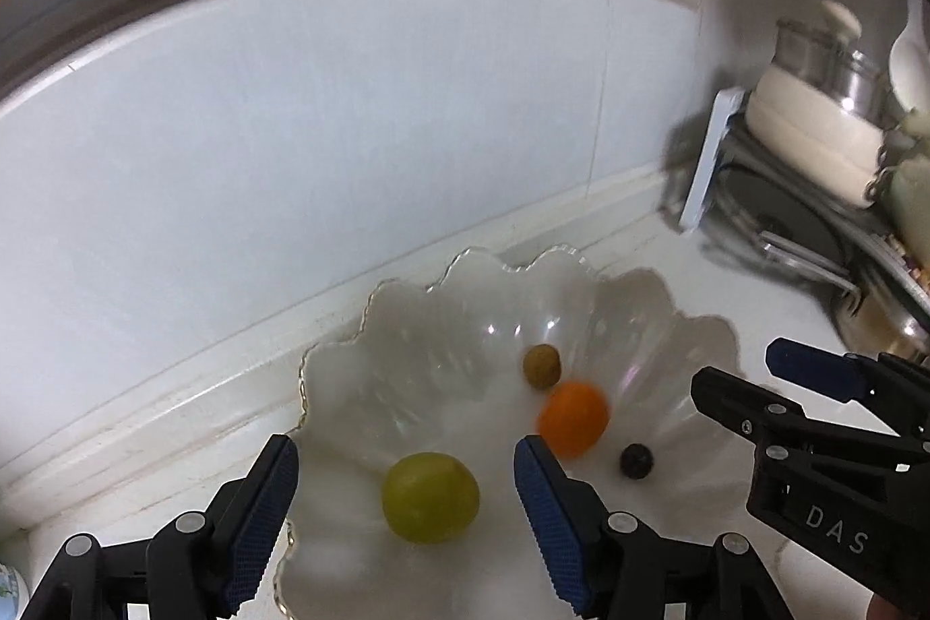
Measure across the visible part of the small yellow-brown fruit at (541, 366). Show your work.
Actual size ≈ 3.0 cm
Opposite edges: (539, 344), (545, 390)
Apparent size = √((545 - 539)² + (390 - 344)²) = 46 px
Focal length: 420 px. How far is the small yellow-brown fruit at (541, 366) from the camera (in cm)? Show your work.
Depth = focal length · actual size / apparent size = 420 · 3.0 / 46 = 27.4 cm
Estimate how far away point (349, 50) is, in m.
0.167
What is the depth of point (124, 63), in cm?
11.6
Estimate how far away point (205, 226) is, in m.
0.190
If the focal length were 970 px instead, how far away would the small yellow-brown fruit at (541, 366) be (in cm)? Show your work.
Depth = focal length · actual size / apparent size = 970 · 3.0 / 46 = 63.3 cm
